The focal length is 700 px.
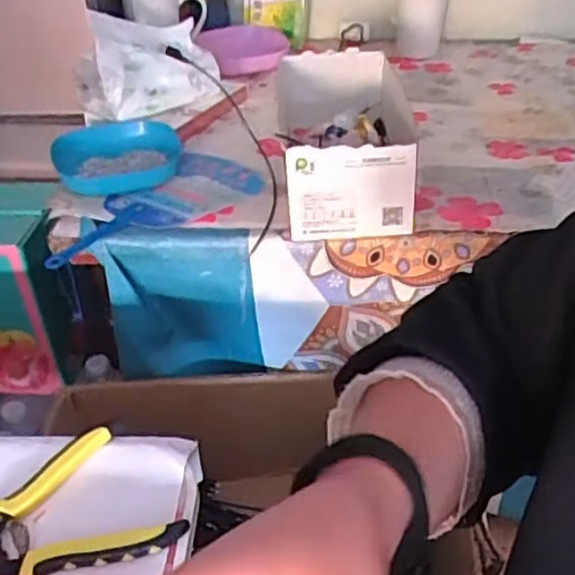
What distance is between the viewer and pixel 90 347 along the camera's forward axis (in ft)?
3.29

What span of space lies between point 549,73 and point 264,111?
42.6cm

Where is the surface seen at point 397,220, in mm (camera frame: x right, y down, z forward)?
(107, -63, 685)

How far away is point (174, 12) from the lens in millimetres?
987

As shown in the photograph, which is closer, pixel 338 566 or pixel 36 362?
pixel 338 566

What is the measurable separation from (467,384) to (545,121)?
673 mm

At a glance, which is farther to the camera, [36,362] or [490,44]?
[490,44]

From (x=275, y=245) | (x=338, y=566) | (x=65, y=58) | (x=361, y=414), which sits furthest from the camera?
(x=65, y=58)

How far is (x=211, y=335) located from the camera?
814 millimetres

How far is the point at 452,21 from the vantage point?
3.715 ft

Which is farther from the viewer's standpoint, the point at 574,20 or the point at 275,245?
the point at 574,20

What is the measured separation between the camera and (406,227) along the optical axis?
689 millimetres

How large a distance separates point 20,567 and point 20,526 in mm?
30

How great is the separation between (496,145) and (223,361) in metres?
0.41

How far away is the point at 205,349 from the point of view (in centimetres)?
82.6

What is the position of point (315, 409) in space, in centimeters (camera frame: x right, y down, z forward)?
(3.4, 14.6, 83.3)

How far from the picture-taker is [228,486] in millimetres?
887

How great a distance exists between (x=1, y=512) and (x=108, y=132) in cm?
48.6

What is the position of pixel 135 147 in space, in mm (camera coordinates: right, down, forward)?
(-171, -156, 830)

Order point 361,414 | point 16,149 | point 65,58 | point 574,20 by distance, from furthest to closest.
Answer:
point 574,20
point 16,149
point 65,58
point 361,414

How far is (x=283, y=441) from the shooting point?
0.86 meters

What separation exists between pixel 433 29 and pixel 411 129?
1.130 ft

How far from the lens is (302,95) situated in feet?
2.72
